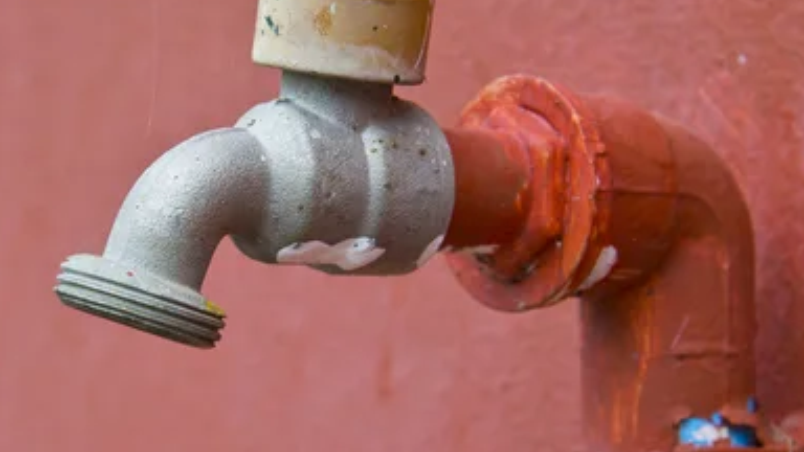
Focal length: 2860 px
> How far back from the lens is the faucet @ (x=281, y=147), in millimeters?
443 mm.
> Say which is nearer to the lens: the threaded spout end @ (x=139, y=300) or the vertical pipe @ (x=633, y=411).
The threaded spout end.
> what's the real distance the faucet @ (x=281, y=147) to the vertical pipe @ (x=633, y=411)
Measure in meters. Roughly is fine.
0.09 m.
